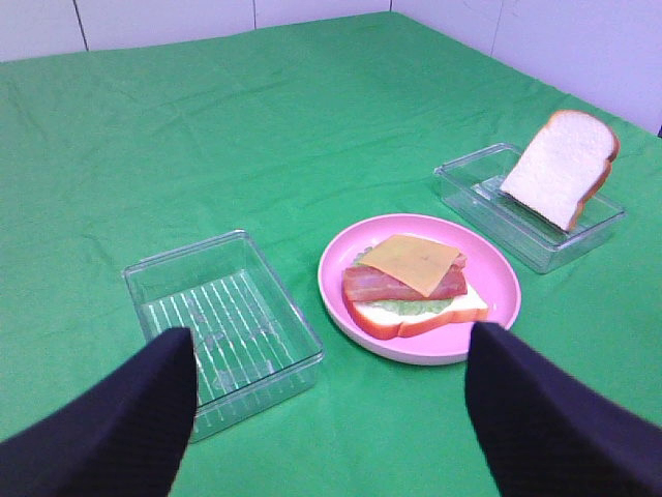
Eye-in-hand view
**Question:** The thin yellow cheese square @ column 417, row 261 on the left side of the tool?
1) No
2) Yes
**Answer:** 1) No

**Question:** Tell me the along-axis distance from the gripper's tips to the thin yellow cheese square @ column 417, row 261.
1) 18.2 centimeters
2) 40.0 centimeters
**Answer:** 2) 40.0 centimeters

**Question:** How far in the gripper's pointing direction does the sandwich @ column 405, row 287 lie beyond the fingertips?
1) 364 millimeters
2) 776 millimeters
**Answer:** 1) 364 millimeters

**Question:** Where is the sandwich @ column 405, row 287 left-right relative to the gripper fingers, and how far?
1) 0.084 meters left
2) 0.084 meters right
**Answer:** 2) 0.084 meters right

